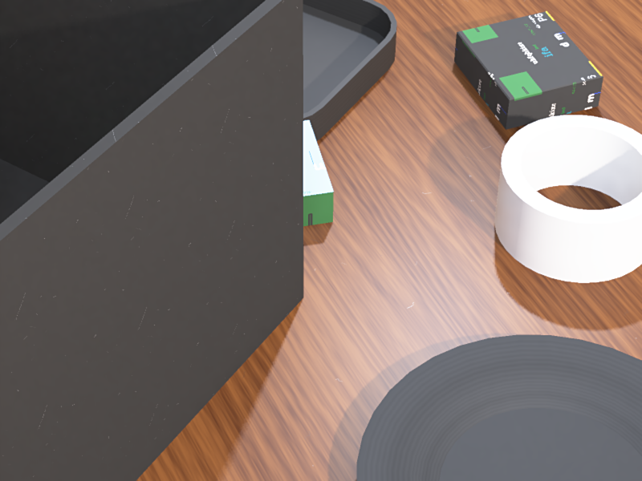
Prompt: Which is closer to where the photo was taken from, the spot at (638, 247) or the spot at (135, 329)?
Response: spot at (135, 329)

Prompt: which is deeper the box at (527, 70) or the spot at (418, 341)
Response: box at (527, 70)

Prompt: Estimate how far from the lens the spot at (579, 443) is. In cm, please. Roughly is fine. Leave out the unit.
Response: 77

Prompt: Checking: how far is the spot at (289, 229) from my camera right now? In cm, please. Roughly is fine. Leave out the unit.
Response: 80

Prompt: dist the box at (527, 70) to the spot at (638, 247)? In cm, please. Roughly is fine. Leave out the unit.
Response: 17

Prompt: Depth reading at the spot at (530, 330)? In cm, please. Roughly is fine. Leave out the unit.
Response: 84

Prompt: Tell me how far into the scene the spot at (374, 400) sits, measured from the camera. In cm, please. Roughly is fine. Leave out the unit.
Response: 80

